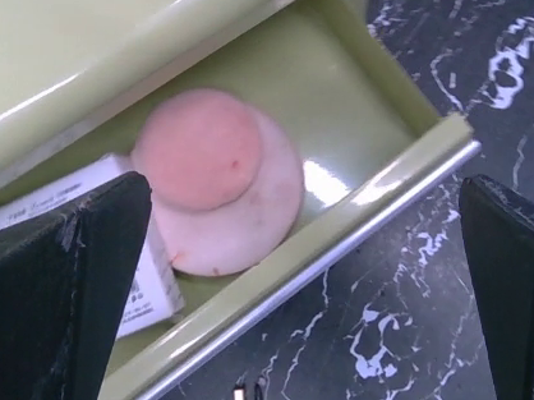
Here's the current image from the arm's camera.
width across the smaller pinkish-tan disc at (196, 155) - 5.8 cm
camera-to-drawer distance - 29.3 cm
